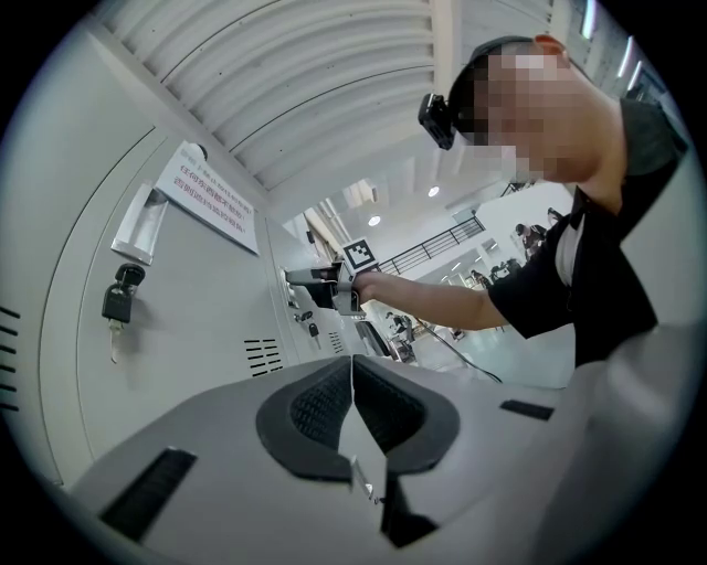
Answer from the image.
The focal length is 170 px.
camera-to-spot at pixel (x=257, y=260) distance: 0.30 m
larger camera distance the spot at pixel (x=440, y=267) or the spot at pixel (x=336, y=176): The spot at pixel (x=440, y=267)
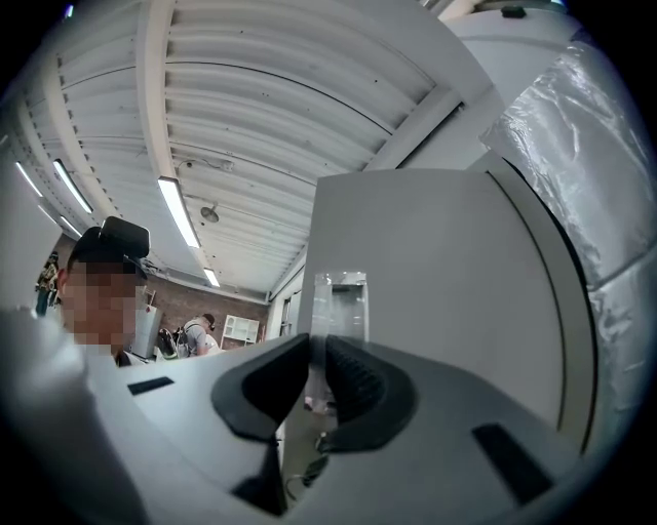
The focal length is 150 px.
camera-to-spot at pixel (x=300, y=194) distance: 1.50 m
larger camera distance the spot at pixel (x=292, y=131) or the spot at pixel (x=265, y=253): The spot at pixel (x=265, y=253)
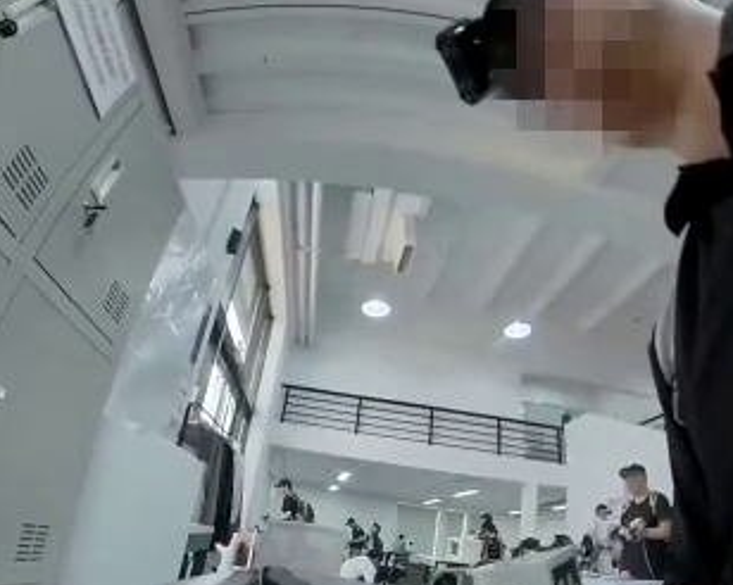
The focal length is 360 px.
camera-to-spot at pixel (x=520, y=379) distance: 7.26 m
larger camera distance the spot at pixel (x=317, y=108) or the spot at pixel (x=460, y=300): The spot at pixel (x=460, y=300)
